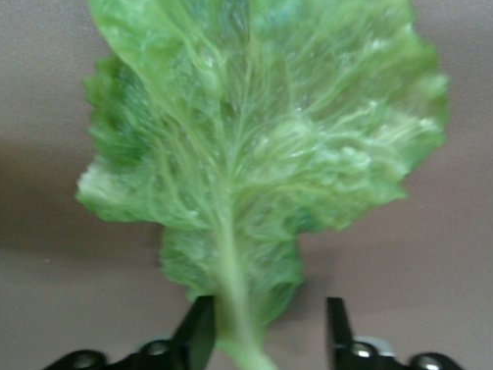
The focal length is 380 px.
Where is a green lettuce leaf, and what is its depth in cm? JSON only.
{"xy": [268, 94], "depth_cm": 11.0}
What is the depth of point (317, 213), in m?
0.124
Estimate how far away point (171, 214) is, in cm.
12.2
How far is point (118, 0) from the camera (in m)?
0.096
